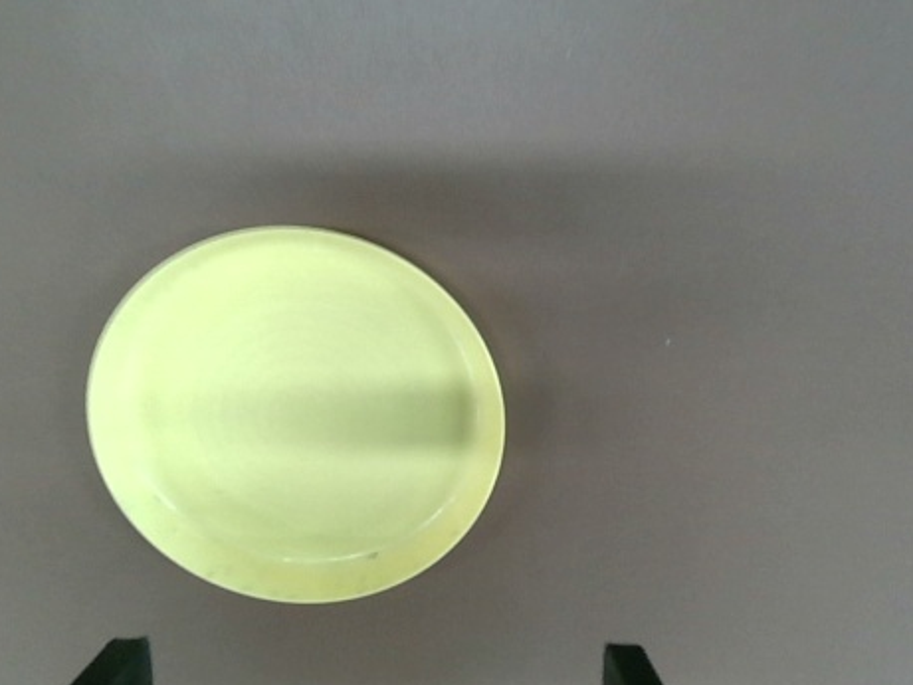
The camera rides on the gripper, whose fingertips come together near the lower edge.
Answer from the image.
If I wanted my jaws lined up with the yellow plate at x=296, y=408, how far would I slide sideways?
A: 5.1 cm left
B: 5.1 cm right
A
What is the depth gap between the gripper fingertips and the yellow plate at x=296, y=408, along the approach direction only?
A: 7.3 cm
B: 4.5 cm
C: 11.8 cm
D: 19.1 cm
D
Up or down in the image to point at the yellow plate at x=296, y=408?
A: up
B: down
A
